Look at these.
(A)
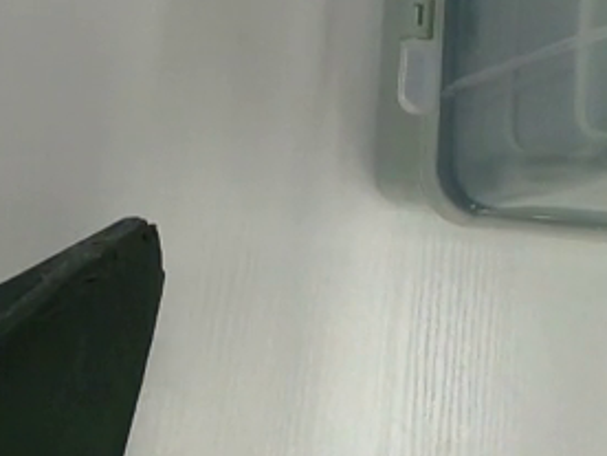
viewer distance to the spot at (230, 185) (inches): 15.6
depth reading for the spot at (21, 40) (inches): 14.8
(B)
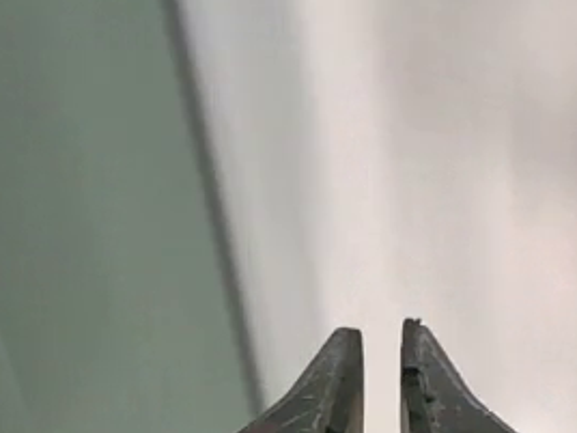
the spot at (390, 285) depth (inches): 8.3
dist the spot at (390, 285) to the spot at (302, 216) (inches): 1.2
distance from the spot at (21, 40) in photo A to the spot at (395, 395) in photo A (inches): 9.1
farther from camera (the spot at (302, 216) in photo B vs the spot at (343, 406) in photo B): spot at (302, 216) in photo B
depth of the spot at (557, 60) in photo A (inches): 9.2
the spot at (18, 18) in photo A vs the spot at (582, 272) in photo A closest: spot at (18, 18) in photo A
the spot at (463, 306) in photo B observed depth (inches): 7.8
